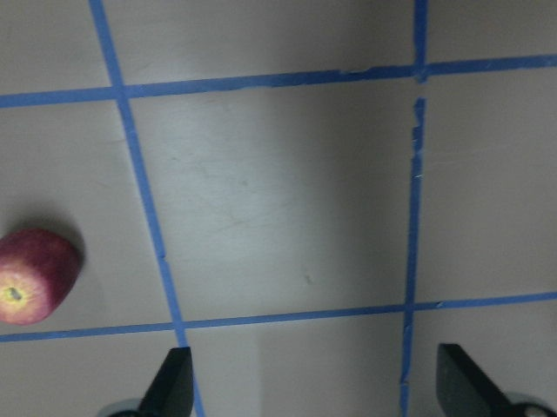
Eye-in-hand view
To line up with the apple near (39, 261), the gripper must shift left.
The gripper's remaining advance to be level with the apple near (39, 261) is 19.1 centimeters.
